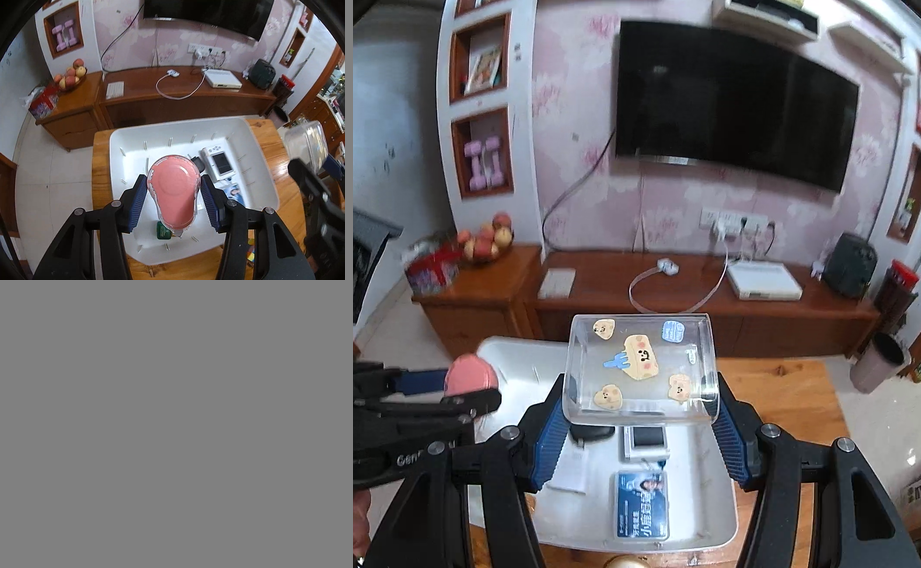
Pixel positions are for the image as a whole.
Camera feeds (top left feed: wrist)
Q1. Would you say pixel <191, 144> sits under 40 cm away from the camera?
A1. Yes.

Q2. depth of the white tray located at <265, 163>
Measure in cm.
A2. 23.9 cm.

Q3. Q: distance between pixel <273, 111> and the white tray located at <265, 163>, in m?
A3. 1.313 m.

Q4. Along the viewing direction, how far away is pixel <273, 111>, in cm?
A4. 111.6 cm.

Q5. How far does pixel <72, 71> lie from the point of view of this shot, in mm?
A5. 563 mm.

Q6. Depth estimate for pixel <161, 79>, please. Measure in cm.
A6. 90.5 cm.

